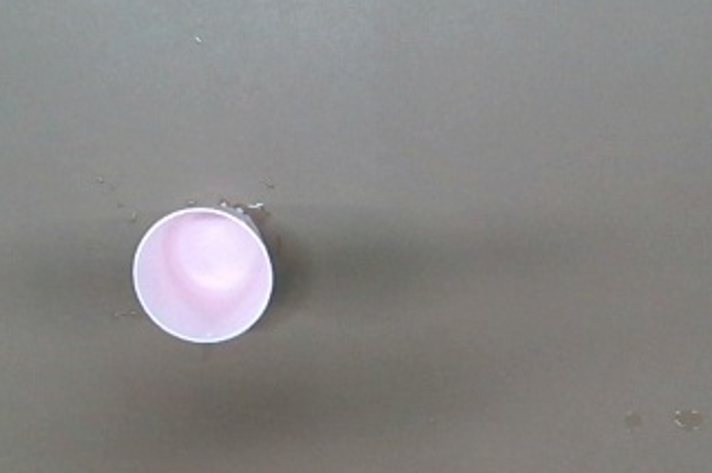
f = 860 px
Prompt: Is the pixel column number of the pink cup lower than that of the image's centre column?
Response: yes

Prompt: Should someone behind the camera, looking the same way, grab the pink cup with their right or left hand if they want to reach across their body?
Response: right

